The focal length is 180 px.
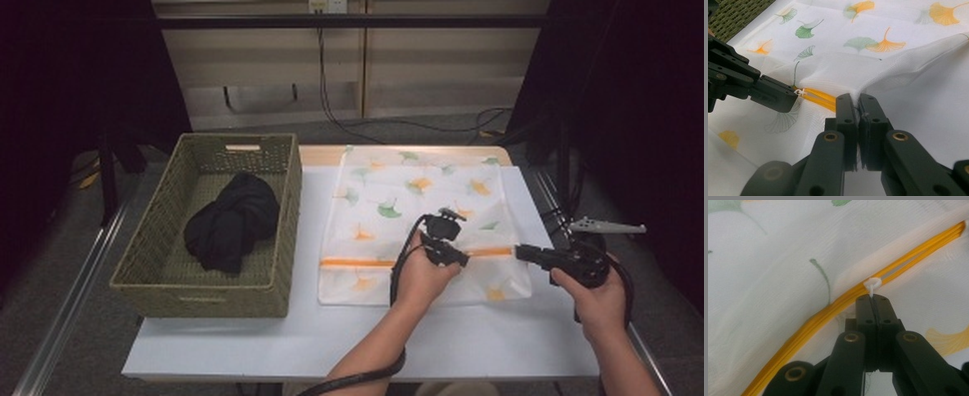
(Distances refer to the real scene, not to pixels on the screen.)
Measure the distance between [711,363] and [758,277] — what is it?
0.065 m

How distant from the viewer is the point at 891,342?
0.075 meters

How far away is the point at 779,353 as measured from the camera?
0.096m

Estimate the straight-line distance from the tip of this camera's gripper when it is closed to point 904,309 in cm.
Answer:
3.0

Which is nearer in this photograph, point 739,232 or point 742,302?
point 742,302

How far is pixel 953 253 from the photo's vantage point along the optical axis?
4.67 inches

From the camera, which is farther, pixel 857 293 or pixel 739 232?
pixel 739 232

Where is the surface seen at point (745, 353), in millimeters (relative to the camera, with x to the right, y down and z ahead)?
(-44, 27, 89)

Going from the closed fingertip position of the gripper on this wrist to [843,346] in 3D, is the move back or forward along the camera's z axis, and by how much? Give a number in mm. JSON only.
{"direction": "back", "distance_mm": 45}

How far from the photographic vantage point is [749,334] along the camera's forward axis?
3.56 inches

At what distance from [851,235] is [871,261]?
0.061 feet

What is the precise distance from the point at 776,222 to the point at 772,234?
0.013 meters

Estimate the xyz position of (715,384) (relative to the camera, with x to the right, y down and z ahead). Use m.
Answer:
(-0.055, 0.039, 0.085)

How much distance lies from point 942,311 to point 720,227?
17.8 centimetres

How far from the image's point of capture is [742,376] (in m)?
0.089

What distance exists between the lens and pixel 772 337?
9.3 centimetres

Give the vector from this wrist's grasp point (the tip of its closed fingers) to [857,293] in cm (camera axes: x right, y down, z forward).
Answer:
(-0.8, -1.0, -0.5)

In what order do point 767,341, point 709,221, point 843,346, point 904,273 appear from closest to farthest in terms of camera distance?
point 843,346 < point 767,341 < point 904,273 < point 709,221

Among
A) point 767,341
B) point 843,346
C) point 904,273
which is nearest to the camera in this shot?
point 843,346

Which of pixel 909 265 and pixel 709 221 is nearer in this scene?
pixel 909 265

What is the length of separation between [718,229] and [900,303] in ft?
0.472

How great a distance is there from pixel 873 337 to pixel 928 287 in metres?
0.070

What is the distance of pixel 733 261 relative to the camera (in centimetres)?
13.3

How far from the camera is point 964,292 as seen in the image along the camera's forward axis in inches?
4.92

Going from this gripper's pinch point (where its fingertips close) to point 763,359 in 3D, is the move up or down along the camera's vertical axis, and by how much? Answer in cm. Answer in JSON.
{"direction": "down", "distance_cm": 2.4}

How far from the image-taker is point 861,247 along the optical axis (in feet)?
0.321

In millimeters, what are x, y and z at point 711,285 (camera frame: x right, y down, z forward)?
(-82, -8, 123)
